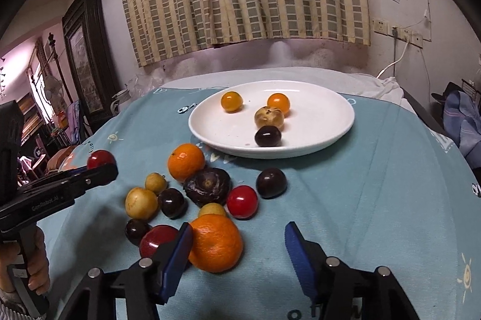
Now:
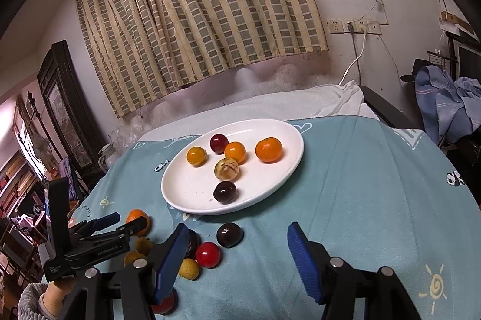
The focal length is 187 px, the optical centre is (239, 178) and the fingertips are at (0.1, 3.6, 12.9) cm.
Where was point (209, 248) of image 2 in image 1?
[246, 193]
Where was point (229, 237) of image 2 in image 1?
[272, 185]
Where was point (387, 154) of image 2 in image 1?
[428, 146]
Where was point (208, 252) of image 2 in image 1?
[244, 198]
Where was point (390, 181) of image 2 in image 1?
[433, 168]
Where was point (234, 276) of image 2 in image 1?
[272, 232]
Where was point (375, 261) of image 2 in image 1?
[425, 237]
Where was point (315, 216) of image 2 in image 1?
[367, 180]
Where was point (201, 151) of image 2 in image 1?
[238, 97]
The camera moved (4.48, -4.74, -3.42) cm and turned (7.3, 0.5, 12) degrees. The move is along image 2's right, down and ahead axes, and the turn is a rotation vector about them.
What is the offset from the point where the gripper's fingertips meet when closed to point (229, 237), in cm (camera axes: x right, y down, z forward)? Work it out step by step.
Same point in image 1: (272, 185)
Lens distortion: small
Corrected for the turn = (272, 185) rotated by (-7.3, -0.5, -12) degrees = (274, 202)
Parallax in x = 274 - 229 = 45 px
Pixels from centre = 274 - 239 = 35 px
Depth = (focal length * move right - pixels from centre * move ahead) / parallax = (187 * 4.48 - 35 * (-3.42)) / 45 = (837.76 - (-119.7)) / 45 = 957.46 / 45 = 21.3 cm
Right of the camera: about -1.2 cm
Down from the camera: about 7.0 cm
Offset = (right, down, depth) - fingertips = (-1.2, 7.0, 21.3) - (0.1, 3.6, 12.9) = (-1.3, 3.4, 8.4) cm
Is that point where the fingertips would close? no
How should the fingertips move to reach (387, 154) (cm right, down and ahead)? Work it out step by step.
Same point in image 1: (428, 146)
Lens distortion: too large to triangulate
Depth: about 20.1 cm
Right of the camera: about 20.9 cm
Down from the camera: about -3.4 cm
Offset = (right, down, depth) - fingertips = (20.9, -3.4, 20.1) - (0.1, 3.6, 12.9) = (20.8, -7.0, 7.2) cm
Is that point where the fingertips would close? no
